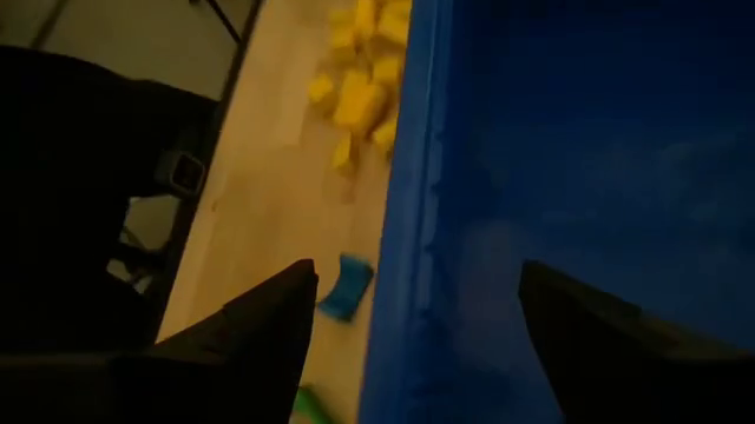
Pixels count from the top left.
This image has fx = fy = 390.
Relative to the end effector, the yellow cube near (323, 98) falls on the left.
Distance from the claw tips to the blue bin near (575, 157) is estimated at 34.1 cm.
The approach-axis offset between the TCP and the yellow cube near (323, 98) is 38.2 cm.
Viewed through the wrist-mounted camera, the yellow cube near (323, 98) is displaced vertically from the gripper's boresight by 2.4 cm up.
